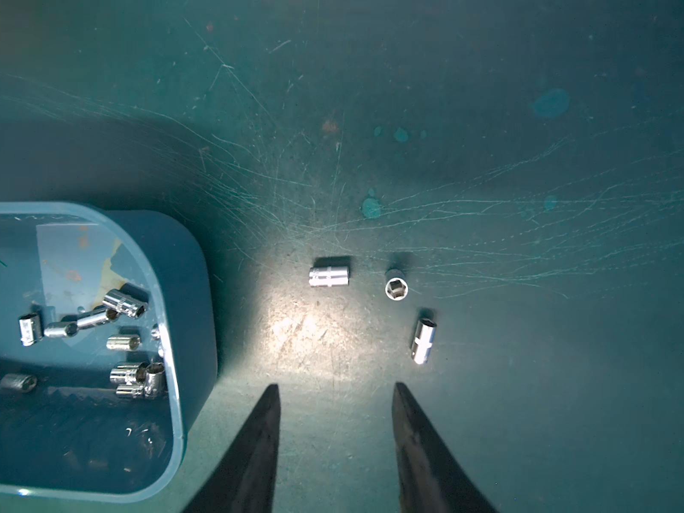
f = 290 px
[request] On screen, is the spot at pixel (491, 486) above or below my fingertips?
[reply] below
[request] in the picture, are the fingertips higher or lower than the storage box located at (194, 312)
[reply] lower
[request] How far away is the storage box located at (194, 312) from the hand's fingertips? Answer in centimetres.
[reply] about 11.9 cm
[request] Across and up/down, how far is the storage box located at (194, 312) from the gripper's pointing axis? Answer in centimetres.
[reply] left by 8.7 cm, then down by 2.3 cm
